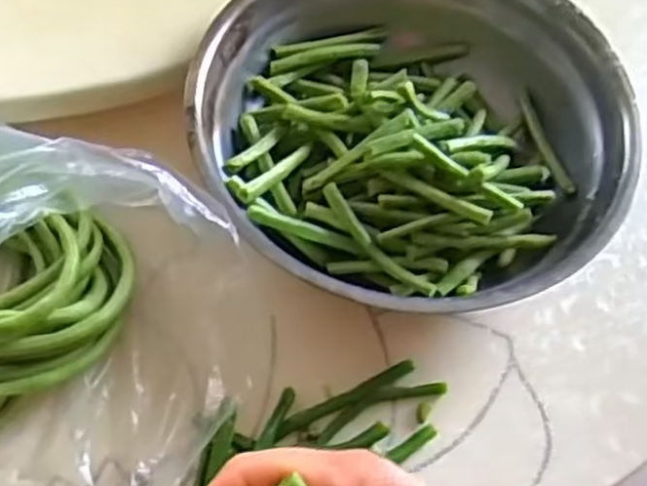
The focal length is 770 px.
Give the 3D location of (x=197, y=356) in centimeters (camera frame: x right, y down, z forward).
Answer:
(-6.5, 5.9, 38.7)

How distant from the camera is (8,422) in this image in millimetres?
361

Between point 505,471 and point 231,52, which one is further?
point 231,52

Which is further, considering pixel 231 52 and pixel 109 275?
pixel 231 52

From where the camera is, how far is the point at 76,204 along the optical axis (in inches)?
15.25

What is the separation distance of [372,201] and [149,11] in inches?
6.58

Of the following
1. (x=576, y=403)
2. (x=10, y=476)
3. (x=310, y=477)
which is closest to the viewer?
(x=310, y=477)

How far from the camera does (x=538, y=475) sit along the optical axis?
0.377 m

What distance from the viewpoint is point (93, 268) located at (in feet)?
1.224

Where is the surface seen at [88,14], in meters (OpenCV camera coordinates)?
(-0.134, -0.128, 0.444)

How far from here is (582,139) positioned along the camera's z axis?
435mm

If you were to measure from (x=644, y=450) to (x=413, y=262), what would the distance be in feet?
0.480

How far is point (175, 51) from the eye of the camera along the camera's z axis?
0.429m

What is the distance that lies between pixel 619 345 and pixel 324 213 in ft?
0.548

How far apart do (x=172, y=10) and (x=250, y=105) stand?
67 mm

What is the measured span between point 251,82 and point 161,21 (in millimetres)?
60

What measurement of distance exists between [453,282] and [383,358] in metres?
0.052

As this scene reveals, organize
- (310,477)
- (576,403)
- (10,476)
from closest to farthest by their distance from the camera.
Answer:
1. (310,477)
2. (10,476)
3. (576,403)

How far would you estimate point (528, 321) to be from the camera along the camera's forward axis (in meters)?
0.415

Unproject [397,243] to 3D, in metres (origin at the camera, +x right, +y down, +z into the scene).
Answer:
(0.037, 0.002, 0.402)

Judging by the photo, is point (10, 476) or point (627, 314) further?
point (627, 314)

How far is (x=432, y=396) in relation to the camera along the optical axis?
0.389 metres

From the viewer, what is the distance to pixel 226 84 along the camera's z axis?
1.407 ft
